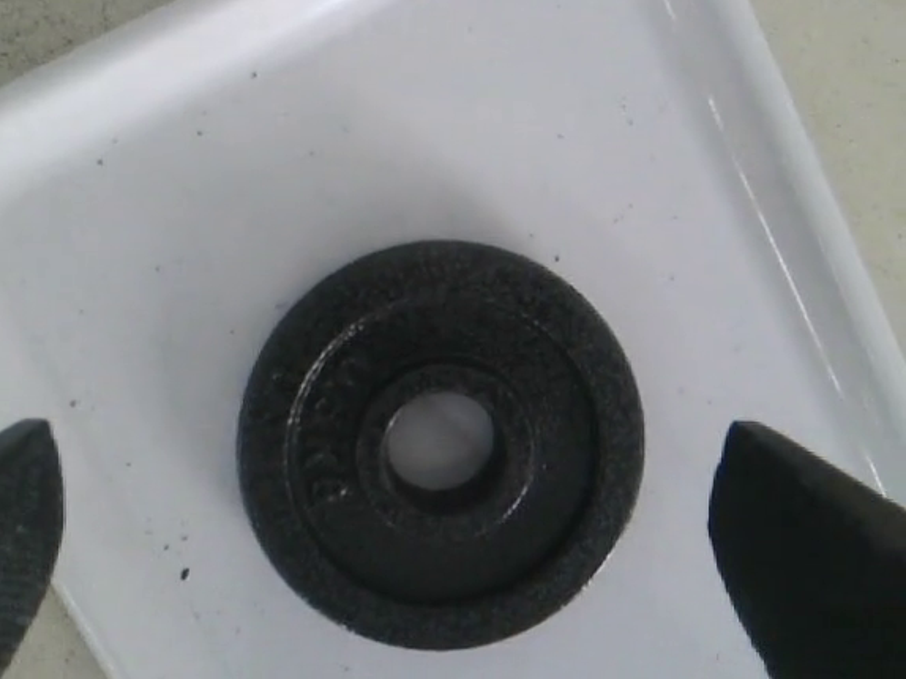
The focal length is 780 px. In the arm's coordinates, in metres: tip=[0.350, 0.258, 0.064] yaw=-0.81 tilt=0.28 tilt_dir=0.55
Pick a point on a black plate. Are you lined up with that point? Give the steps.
Black plate: at (442, 441)
Spot straight below the gripper: (378, 389)
Offset right in the image ≈ 0.017 m
Offset up in the image ≈ -0.014 m
Image right, in the arm's axes = (cos(yaw), sin(yaw)) = (cos(-0.81), sin(-0.81)) = (0.689, -0.724)
Image up, in the arm's axes = (-sin(yaw), cos(yaw)) = (0.724, 0.689)
Move = offset right × image right + offset up × image up = 0.017 × (0.689, -0.724) + (-0.014) × (0.724, 0.689) = (0.002, -0.022) m
Target = tip + move = (0.350, 0.258) + (0.002, -0.022) = (0.352, 0.236) m
Distance to move = √(0.002² + (-0.022)²) = 0.022 m
Lined up (within 0.02 m)? 0.022 ≥ 0.02, so no
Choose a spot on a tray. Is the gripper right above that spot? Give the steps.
Tray: at (368, 111)
Spot straight below the gripper: (378, 389)
Offset right in the image ≈ -0.002 m
Offset up in the image ≈ 0.063 m
Image right, in the arm's axes = (cos(yaw), sin(yaw)) = (cos(-0.81), sin(-0.81)) = (0.689, -0.724)
Image up, in the arm's axes = (-sin(yaw), cos(yaw)) = (0.724, 0.689)
Move = offset right × image right + offset up × image up = -0.002 × (0.689, -0.724) + 0.063 × (0.724, 0.689) = (0.044, 0.045) m
Target = tip + move = (0.350, 0.258) + (0.044, 0.045) = (0.394, 0.303) m
Distance to move = √(0.044² + 0.045²) = 0.063 m
Lined up (within 0.02 m)? 0.063 ≥ 0.02, so no
